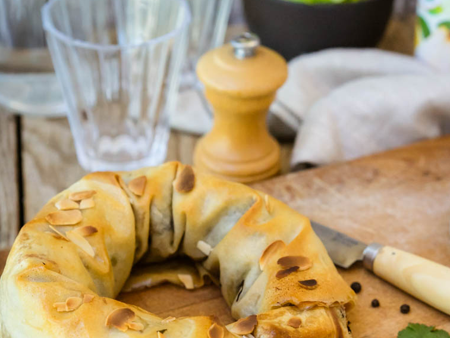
Question: Which is more close to camera, the drinking glass located at (117, 68) or the point at (84, 254)?
Answer: the point at (84, 254)

Question: Guess how far the dark ceramic bowl located at (315, 20) is from the lens.
Answer: around 0.875 m

Question: the point at (91, 199) further than 0.3 m from cam
(yes/no)
Answer: yes

Question: The dark ceramic bowl located at (315, 20) and the drinking glass located at (117, 68): distance?
Answer: around 0.165 m

Question: Calculate the distance from the wooden pepper mill located at (240, 110) to the point at (84, 254).
Answer: around 0.167 m

Question: Measure how far the point at (13, 321) and the point at (91, 199) are from each other.
Answer: around 0.095 m

